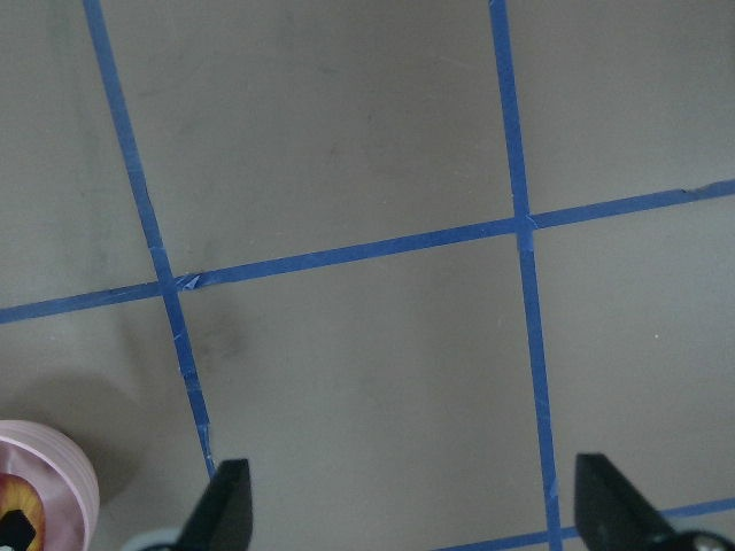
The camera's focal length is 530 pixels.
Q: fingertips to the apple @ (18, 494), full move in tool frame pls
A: left: 22.1 cm / down: 8.7 cm / forward: 14.3 cm
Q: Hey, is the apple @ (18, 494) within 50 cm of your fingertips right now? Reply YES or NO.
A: YES
